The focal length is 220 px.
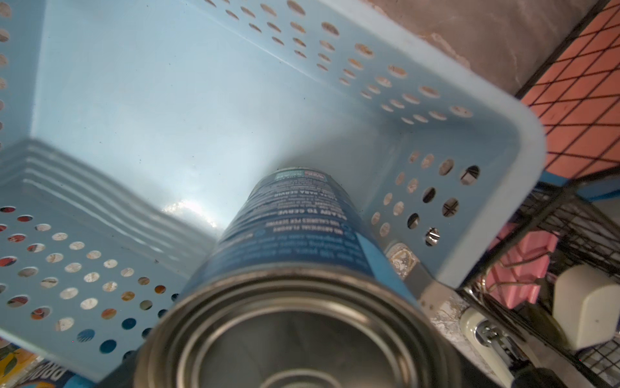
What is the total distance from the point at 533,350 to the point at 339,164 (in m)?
0.191

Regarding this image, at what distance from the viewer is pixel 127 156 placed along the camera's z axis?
0.175 meters

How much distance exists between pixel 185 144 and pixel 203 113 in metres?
0.027

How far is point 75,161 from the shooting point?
180 millimetres

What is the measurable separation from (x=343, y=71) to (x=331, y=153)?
57 mm

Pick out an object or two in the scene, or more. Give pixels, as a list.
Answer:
- dark blue can (294, 235)

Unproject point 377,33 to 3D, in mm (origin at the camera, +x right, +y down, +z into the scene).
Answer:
(26, -48, 71)

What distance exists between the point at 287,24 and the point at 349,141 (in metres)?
0.083

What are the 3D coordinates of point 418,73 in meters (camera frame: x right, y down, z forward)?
(0.044, -0.040, 0.079)

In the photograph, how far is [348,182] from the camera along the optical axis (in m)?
0.167

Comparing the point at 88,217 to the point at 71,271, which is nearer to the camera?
the point at 71,271

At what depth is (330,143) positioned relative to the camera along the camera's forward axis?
161 millimetres

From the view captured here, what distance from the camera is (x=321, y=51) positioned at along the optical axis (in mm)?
107

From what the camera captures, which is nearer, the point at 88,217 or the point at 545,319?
the point at 545,319

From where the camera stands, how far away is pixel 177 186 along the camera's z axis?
0.179m

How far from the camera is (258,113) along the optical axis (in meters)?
0.160

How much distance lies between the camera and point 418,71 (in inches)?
3.05

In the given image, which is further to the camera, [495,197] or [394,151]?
[394,151]
